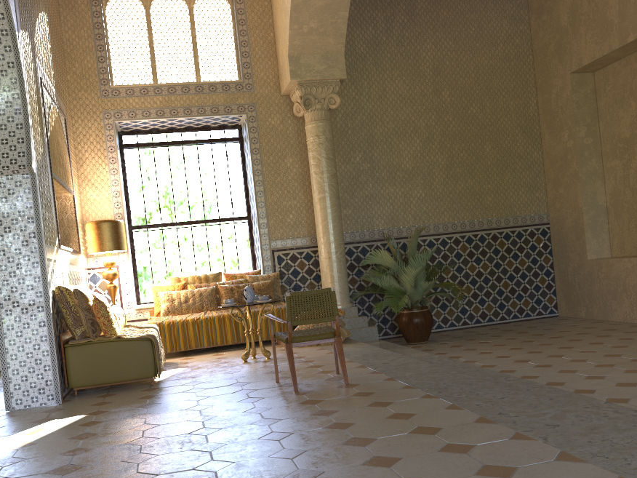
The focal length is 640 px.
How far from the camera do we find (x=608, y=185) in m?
14.7

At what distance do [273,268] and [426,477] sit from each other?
10226mm

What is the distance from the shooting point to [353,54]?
15.0 metres

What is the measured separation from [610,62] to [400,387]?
33.8ft

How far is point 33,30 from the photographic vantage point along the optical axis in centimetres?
992

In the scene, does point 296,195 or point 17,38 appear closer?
point 17,38

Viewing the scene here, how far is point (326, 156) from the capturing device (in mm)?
13764

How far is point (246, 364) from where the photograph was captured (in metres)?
10.4

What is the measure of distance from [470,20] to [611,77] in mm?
3500

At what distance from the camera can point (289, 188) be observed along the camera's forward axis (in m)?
14.5

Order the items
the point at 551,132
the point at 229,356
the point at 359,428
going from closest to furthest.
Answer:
1. the point at 359,428
2. the point at 229,356
3. the point at 551,132

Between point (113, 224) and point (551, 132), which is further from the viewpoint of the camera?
point (551, 132)

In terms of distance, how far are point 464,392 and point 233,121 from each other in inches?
389

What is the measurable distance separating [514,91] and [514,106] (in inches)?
14.4

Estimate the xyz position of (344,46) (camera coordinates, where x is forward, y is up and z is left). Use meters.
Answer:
(13.70, 4.00, -0.53)

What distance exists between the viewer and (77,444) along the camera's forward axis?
241 inches

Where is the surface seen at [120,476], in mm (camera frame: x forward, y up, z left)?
(4939, -1872, 1561)

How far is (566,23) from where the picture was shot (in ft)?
48.5

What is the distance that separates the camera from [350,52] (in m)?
15.0

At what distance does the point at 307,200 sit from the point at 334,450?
387 inches

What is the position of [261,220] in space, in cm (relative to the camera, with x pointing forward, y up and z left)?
(1429, 41, 127)

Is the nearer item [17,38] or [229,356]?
[17,38]

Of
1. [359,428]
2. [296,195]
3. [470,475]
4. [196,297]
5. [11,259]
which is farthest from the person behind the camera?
[296,195]
